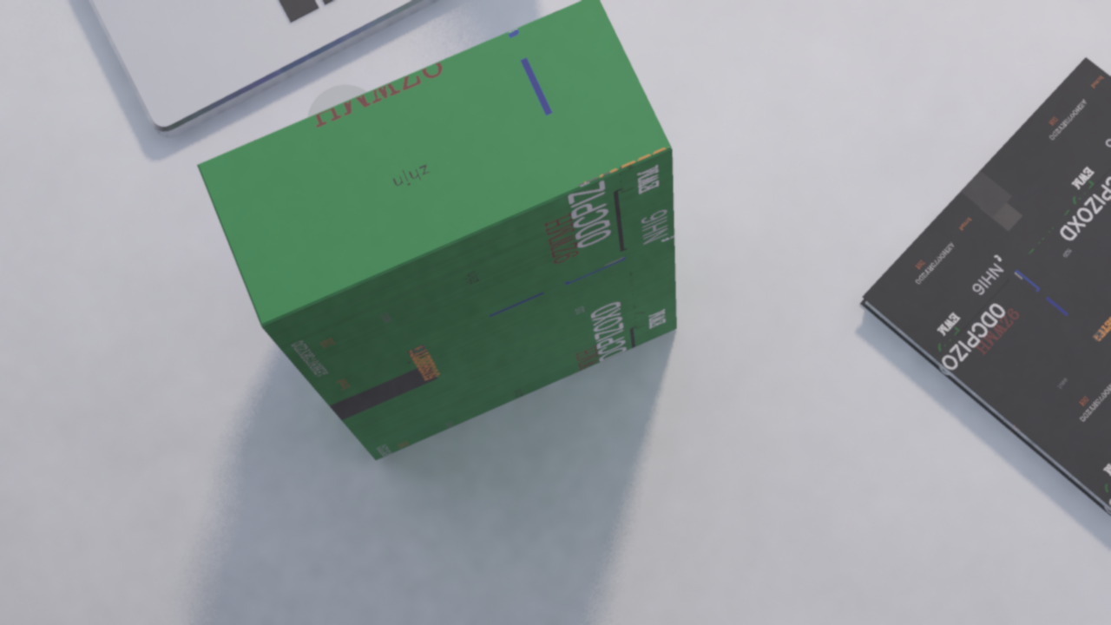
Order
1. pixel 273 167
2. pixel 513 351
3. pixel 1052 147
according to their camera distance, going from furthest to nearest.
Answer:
pixel 1052 147 → pixel 513 351 → pixel 273 167

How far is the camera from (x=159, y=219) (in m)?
0.874

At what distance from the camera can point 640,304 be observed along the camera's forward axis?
2.544 ft

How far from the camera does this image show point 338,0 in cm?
88.6

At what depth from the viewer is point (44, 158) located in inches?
34.91

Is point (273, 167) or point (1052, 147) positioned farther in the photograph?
point (1052, 147)

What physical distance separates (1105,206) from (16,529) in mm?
527

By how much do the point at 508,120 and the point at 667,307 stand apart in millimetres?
198

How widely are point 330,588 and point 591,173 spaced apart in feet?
0.952

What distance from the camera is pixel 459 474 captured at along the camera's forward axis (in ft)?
2.717

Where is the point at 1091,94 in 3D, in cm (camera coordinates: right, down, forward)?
(25.2, -10.3, 84.5)

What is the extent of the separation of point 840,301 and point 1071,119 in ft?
0.454

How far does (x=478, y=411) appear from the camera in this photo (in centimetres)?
82.8

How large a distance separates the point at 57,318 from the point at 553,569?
0.882 feet

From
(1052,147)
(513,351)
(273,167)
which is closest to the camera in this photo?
(273,167)

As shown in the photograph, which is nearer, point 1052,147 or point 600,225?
point 600,225

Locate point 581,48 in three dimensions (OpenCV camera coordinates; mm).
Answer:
(9, -92, 628)

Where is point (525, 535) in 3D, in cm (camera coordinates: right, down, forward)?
(-1.4, 10.1, 81.8)

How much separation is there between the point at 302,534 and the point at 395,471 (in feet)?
0.168

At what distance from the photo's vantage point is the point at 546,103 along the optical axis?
2.046 ft

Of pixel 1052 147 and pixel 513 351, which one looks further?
pixel 1052 147

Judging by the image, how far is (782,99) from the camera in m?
0.868

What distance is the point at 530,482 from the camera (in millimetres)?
825
